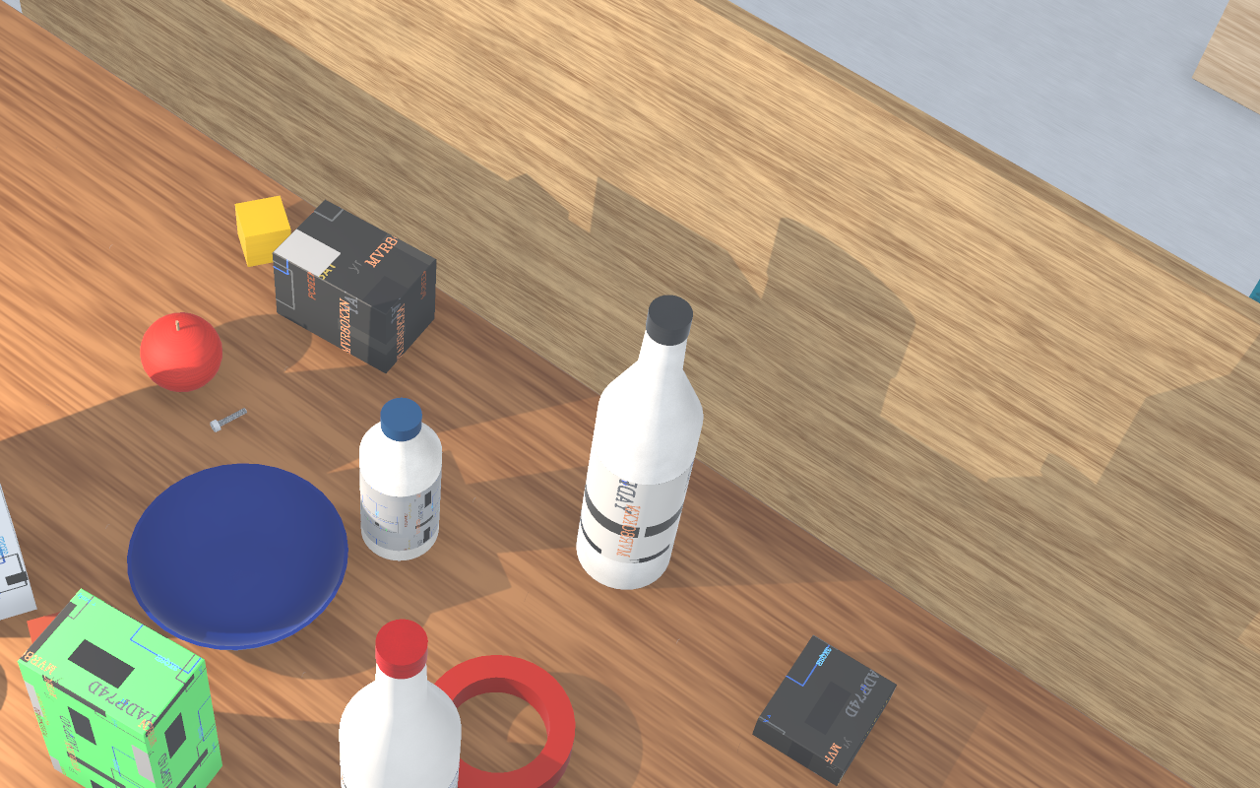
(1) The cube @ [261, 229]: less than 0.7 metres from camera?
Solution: no
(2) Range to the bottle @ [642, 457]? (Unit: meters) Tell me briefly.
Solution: Maybe 1.29 metres.
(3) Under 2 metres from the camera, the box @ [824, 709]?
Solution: yes
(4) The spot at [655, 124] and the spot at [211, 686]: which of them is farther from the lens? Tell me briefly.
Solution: That's the spot at [655, 124].
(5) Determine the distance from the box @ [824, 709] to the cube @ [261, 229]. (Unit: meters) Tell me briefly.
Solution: approx 0.63 metres
